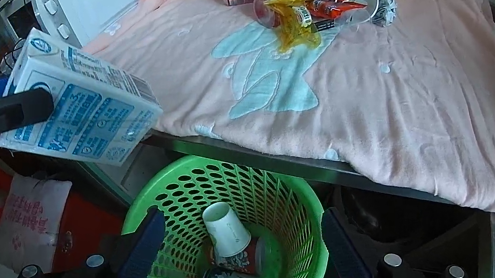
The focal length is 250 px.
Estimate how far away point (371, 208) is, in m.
0.576
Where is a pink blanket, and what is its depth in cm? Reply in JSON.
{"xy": [411, 102], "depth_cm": 28.4}
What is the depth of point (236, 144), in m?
0.279
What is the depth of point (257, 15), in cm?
44.0
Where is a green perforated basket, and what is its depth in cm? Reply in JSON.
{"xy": [279, 207], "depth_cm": 39.7}
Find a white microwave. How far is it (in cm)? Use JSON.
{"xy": [74, 0], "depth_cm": 39.8}
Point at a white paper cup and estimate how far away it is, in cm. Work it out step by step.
Position in the image: (229, 237)
Endpoints: (210, 236), (240, 221)
Apparent span = sqrt((240 - 210)**2 + (236 - 221)**2) = 34 px
Physical span ~ 6.0 cm
Distance from the camera = focal length * physical span / apparent span = 250 * 6.0 / 34 = 44.1 cm
